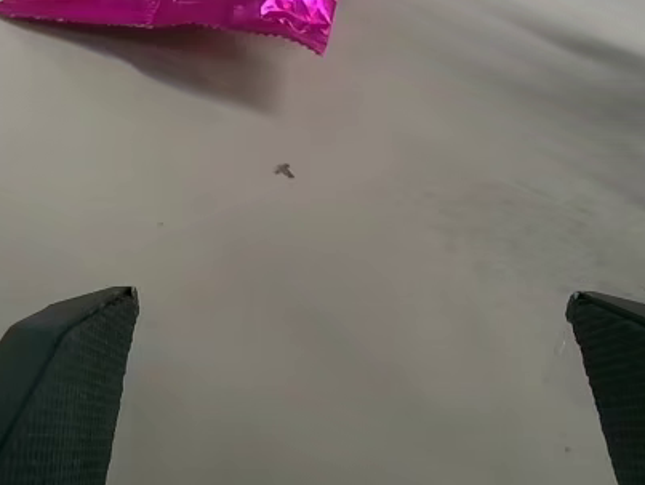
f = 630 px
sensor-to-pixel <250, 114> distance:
0.20m
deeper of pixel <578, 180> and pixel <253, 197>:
pixel <578, 180>
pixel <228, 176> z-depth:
0.18m
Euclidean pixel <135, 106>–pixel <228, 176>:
0.04m
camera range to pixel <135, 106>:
0.20m
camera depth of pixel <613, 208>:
0.21m
